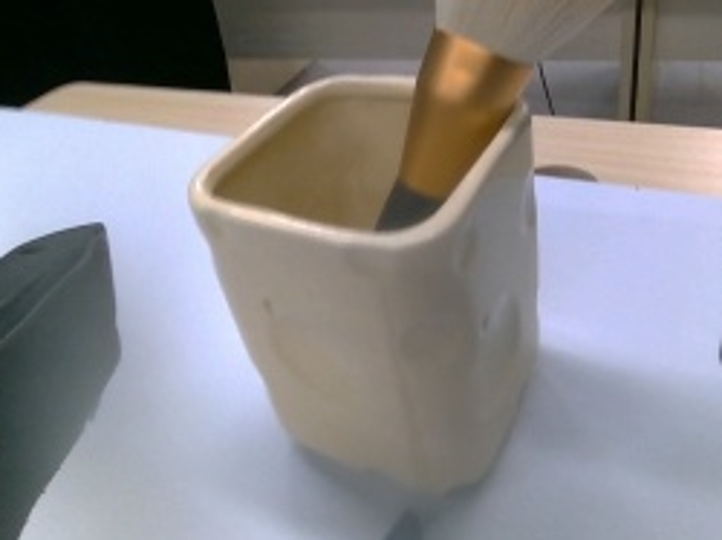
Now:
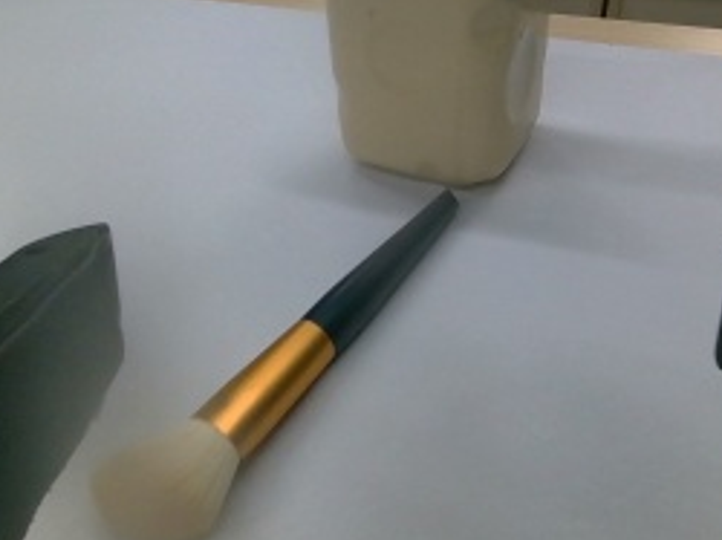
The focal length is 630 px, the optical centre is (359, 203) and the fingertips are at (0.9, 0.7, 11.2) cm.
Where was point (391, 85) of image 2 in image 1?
[314, 384]
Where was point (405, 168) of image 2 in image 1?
[356, 466]
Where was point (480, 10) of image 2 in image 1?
[411, 328]
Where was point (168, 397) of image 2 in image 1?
out of view
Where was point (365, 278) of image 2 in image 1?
out of view
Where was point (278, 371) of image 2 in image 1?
out of view
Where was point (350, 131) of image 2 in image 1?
[282, 411]
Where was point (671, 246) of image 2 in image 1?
out of view
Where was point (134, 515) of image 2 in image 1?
out of view
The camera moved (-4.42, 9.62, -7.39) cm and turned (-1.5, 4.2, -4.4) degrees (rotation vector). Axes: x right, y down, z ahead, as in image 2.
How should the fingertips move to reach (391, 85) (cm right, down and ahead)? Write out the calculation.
Match in image 1: (314, 384)
Lens distortion: small
With the camera's turn undone = (314, 384) rotated by (1.5, -4.2, 4.4) degrees = (255, 362)
Shift in y = 362 - 85 = 277 px
Pixels from centre = 362 - 203 = 159 px
Depth = (focal length × move down - pixels from centre × move ahead) / shift = (630 × 9.62 - 159 × (-7.39)) / 277 = (6060.6 - (-1175.01)) / 277 = 7235.61 / 277 = 26.1 cm
Right of the camera = (x - centre x) × depth / focal length = (391 - 359) × 26.1 / 630 = 1.3 cm
Down from the camera = (y - centre y) × depth / focal length = (85 - 203) × 26.1 / 630 = -4.9 cm
From the fingertips = (right, down, depth) - fingertips = (1.3, -4.9, 26.1) - (0.9, 0.7, 11.2) = (0.4, -5.6, 14.9) cm
Between the fingers? no
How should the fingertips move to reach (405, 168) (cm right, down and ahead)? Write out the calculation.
Match in image 1: (356, 466)
Lens distortion: small
With the camera's turn undone = (356, 466) rotated by (1.5, -4.2, 4.4) degrees = (291, 445)
Shift in y = 445 - 168 = 277 px
Pixels from centre = 445 - 203 = 242 px
Depth = (focal length × move down - pixels from centre × move ahead) / shift = (630 × 9.62 - 242 × (-7.39)) / 277 = (6060.6 - (-1788.38)) / 277 = 7848.98 / 277 = 28.3 cm
Right of the camera = (x - centre x) × depth / focal length = (405 - 359) × 28.3 / 630 = 2.1 cm
Down from the camera = (y - centre y) × depth / focal length = (168 - 203) × 28.3 / 630 = -1.6 cm
From the fingertips = (right, down, depth) - fingertips = (2.1, -1.6, 28.3) - (0.9, 0.7, 11.2) = (1.2, -2.3, 17.1) cm
Between the fingers? no
